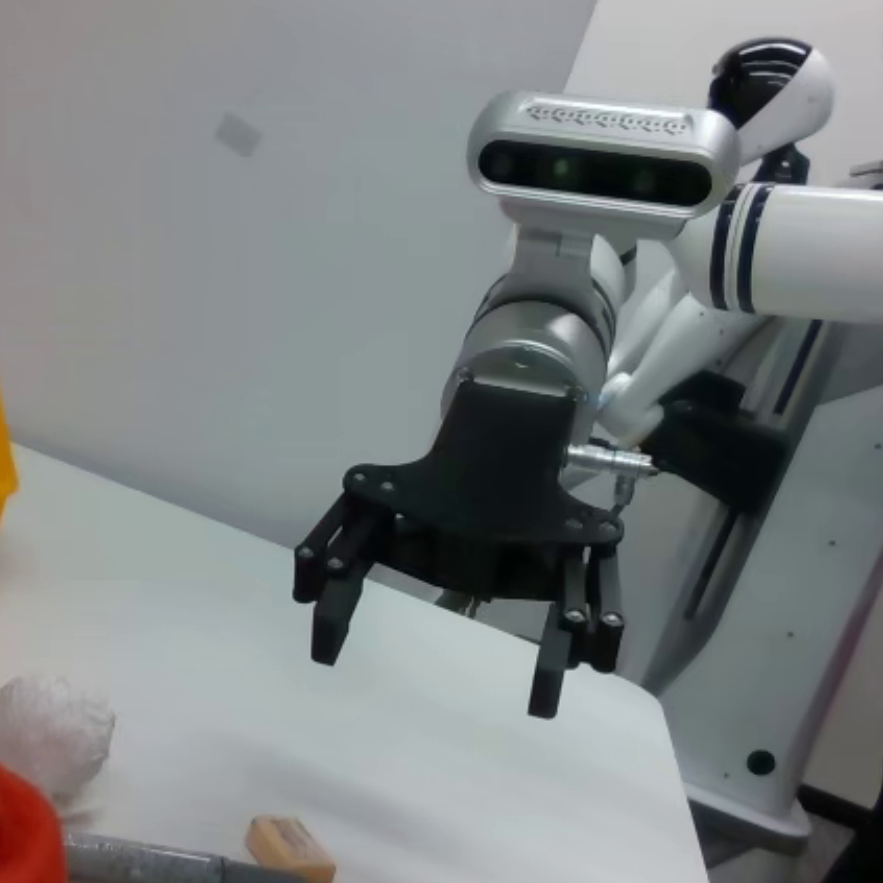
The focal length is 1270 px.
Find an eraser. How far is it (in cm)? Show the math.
Location: (280, 842)
Opposite edges: (250, 825), (335, 873)
Apparent span = √((335 - 250)² + (873 - 825)²) = 98 px
Actual span ≈ 3.8 cm
Depth = focal length · actual span / apparent span = 1270 · 3.8 / 98 = 49.2 cm
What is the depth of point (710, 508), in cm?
212.0
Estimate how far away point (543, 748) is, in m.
0.712
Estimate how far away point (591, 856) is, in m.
0.603
